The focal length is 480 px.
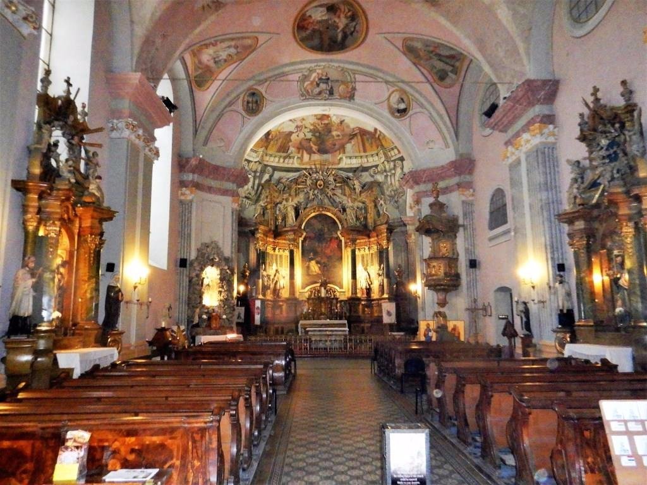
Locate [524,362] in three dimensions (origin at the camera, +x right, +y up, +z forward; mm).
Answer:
(2954, -1772, 7086)

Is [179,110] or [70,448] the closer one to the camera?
[70,448]

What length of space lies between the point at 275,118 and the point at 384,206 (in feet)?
26.9

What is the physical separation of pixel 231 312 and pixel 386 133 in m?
8.49

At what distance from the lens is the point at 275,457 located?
5.29 meters

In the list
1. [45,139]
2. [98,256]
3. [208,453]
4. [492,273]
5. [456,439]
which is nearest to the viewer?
[208,453]

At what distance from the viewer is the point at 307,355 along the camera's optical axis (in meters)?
17.2

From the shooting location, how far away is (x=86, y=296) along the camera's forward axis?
26.5ft

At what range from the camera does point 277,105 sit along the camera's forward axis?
56.7ft

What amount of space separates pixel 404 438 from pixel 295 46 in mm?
14329

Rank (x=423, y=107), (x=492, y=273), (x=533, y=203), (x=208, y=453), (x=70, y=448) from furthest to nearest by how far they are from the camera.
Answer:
(x=423, y=107) → (x=492, y=273) → (x=533, y=203) → (x=208, y=453) → (x=70, y=448)

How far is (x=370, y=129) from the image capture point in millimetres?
21875

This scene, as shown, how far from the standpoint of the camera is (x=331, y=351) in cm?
1770

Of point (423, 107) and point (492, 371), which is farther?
point (423, 107)

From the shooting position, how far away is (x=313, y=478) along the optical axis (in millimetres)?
4602

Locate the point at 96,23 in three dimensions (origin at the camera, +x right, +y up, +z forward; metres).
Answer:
(-4.36, 4.22, 9.24)

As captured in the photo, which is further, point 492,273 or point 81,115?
point 492,273

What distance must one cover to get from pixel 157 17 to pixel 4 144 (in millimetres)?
5511

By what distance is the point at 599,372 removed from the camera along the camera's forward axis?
19.4 feet

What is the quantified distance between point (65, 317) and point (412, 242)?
14.8 metres

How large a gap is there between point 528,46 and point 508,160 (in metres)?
2.54

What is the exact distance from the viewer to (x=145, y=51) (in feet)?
34.6

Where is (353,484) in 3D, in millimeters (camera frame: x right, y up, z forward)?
(276, -2226, 4422)
